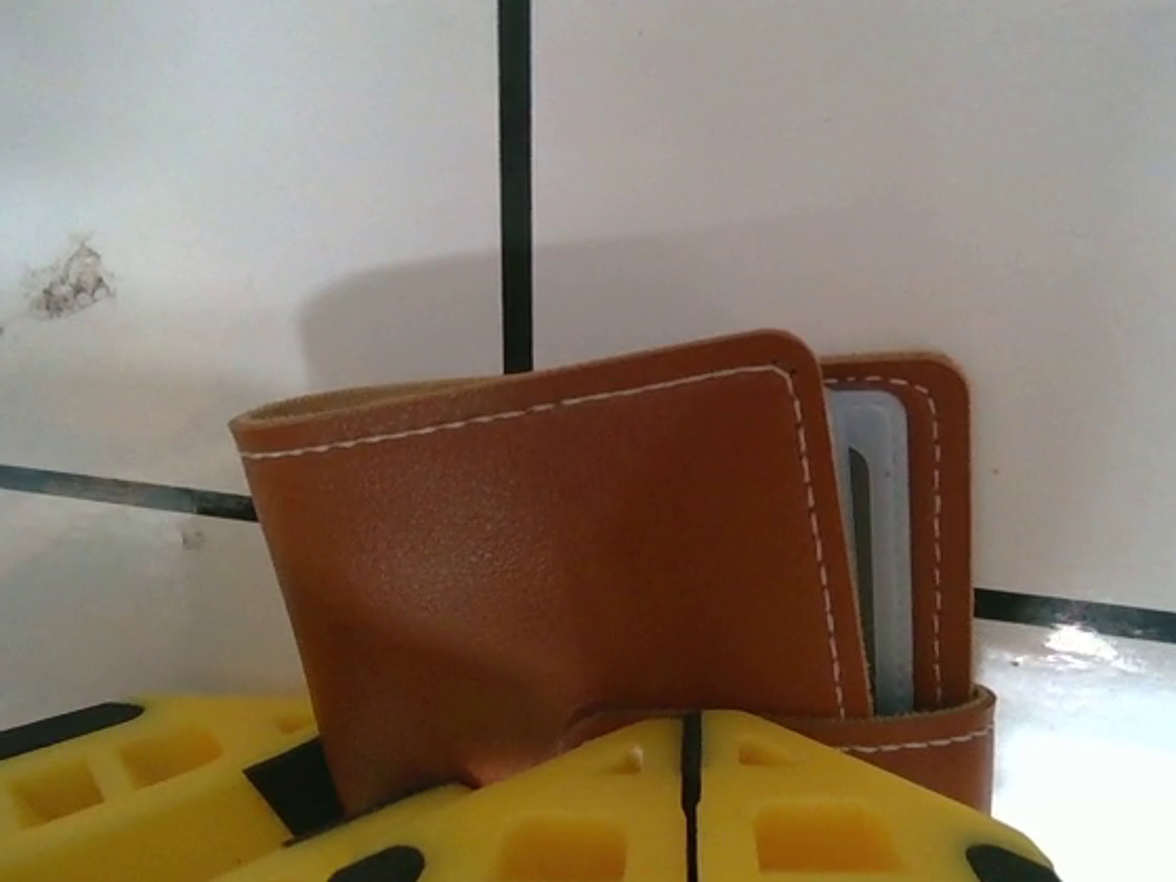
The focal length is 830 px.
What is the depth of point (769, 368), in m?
0.078
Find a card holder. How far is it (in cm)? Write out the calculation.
Location: (515, 559)
Edges: (287, 604), (960, 522)
Span in the image = √((960 - 287)² + (604 - 522)²) = 678 px
Physical span ≈ 7.3 cm
Depth = focal length × physical span / span in the image = 830 × 7.3 / 678 = 8.9 cm
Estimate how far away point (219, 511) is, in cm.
10.8
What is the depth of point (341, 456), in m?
0.085
